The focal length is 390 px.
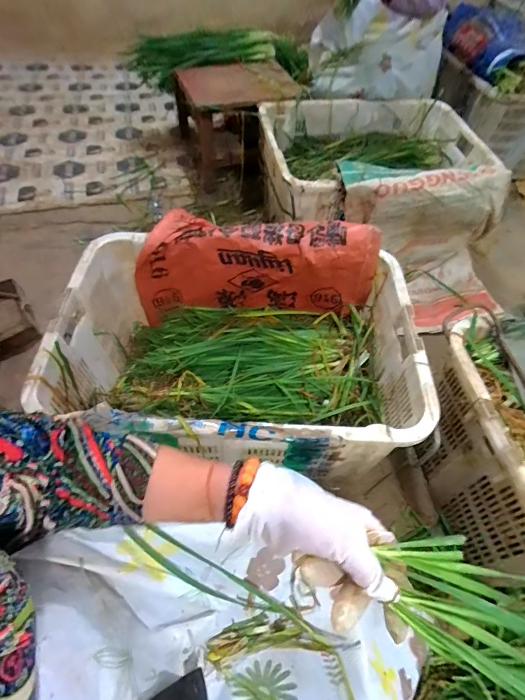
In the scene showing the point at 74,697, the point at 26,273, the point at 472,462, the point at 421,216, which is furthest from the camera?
the point at 26,273

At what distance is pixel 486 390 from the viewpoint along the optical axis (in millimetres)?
692

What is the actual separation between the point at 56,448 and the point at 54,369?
18.65 inches

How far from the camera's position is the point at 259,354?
924 millimetres

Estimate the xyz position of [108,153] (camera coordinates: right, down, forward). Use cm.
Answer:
(-80.0, -102.0, 201.5)

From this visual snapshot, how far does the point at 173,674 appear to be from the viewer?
1.260ft

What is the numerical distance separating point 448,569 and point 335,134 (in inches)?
63.20

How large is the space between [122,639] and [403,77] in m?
1.825

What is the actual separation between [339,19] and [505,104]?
2.426ft

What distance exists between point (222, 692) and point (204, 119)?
1781mm

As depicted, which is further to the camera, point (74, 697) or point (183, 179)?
point (183, 179)

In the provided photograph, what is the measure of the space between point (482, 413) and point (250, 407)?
44.6 centimetres

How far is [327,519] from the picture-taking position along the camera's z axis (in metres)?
0.271

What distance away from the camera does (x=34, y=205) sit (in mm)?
1600

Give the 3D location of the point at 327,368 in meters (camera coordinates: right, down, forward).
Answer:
(0.153, 0.043, 0.910)

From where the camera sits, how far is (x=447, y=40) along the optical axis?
1.862m

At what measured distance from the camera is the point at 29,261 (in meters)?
1.437

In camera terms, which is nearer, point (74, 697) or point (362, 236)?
point (74, 697)

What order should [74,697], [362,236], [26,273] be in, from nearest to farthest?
[74,697], [362,236], [26,273]

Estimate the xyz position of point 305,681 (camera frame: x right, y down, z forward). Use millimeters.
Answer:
(47, 368, 430)

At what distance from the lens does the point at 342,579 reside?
0.963 feet

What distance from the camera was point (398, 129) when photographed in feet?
5.100

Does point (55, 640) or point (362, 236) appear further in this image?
point (362, 236)
